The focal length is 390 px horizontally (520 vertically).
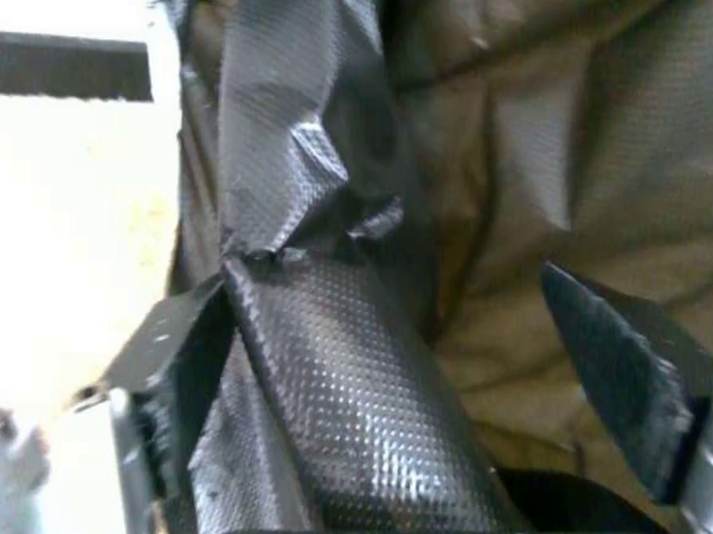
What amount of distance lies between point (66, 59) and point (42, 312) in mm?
178

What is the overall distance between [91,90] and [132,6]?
81mm

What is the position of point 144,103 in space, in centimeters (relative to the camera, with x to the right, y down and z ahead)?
(-21.6, -12.5, 39.9)

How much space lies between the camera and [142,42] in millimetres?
371

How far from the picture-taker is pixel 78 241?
339 millimetres

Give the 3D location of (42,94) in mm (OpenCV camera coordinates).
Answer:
(-303, -125, 375)

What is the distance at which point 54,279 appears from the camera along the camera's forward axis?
1.065ft

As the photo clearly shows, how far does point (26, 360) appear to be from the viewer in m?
0.30

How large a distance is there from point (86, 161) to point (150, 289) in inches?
4.64

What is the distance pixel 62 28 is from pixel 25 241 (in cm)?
14.4

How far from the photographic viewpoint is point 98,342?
31.7cm

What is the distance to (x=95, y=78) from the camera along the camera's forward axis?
0.38 metres

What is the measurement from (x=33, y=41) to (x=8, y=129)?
6.4 cm

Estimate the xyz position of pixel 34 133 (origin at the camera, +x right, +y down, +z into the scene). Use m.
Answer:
(-0.297, -0.093, 0.360)

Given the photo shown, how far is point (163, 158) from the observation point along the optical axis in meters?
0.39

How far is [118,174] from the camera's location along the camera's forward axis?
0.37 m

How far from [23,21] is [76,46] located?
0.04 meters

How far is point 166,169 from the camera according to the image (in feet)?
1.25
